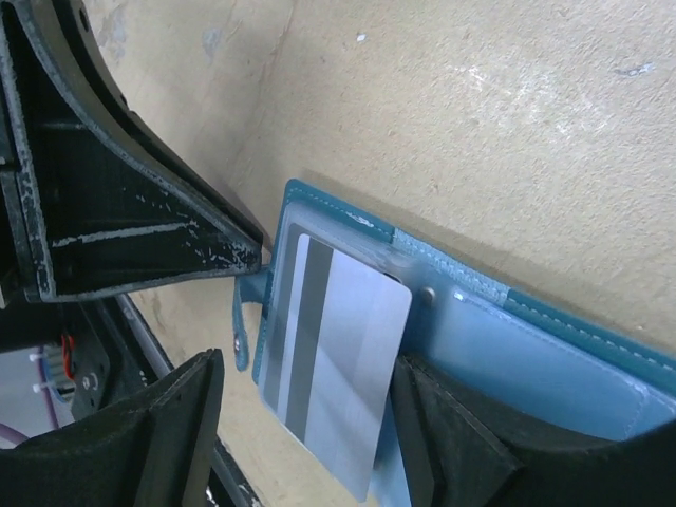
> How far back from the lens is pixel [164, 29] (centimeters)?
About 25.7 centimeters
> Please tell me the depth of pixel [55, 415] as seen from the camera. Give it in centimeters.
About 41.9 centimeters
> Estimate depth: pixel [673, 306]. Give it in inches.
About 4.6 inches
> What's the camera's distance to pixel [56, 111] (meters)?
About 0.139 meters
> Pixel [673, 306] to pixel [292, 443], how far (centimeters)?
About 16.1 centimeters
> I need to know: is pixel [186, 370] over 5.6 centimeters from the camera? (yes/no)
Yes
